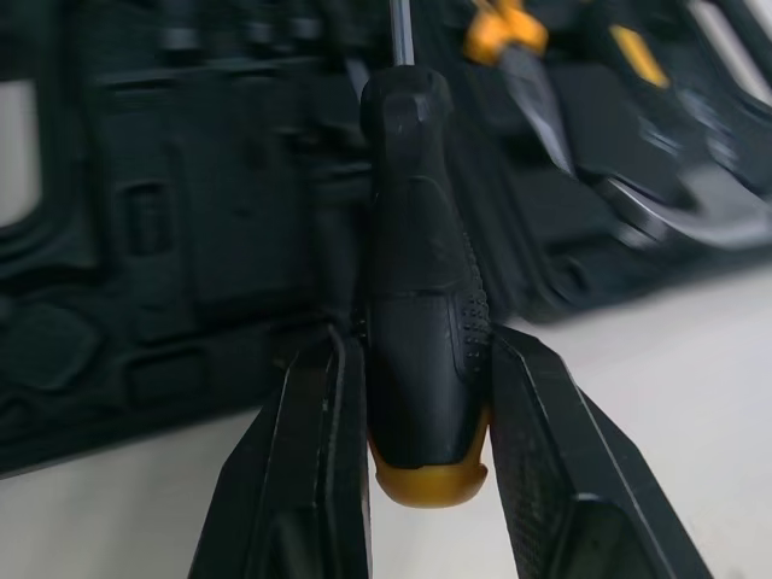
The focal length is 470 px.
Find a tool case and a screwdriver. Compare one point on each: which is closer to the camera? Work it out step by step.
Tool case: at (186, 250), depth ≈ 14.8 cm
Screwdriver: at (425, 308), depth ≈ 8.5 cm
Comparison: 8.5 < 14.8
Closer to the camera: screwdriver
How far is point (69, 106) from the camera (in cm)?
16.2
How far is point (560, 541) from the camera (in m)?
0.06
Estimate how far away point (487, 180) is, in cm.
17.3
